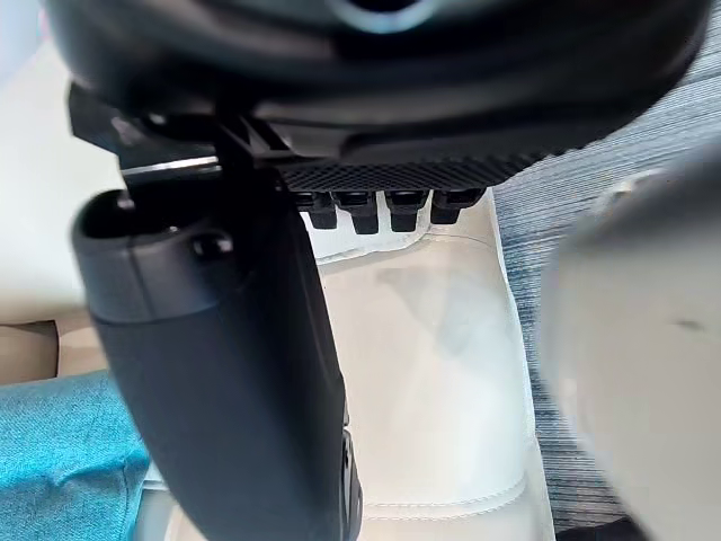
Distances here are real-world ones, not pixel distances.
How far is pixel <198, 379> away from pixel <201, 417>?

0.7 cm

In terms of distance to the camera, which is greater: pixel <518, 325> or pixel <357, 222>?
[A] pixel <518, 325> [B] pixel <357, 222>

A

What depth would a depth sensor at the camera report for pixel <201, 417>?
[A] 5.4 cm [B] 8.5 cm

A

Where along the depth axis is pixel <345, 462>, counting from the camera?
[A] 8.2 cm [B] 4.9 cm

A

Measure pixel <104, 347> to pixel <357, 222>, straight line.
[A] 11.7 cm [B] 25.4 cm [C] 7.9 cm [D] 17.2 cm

A

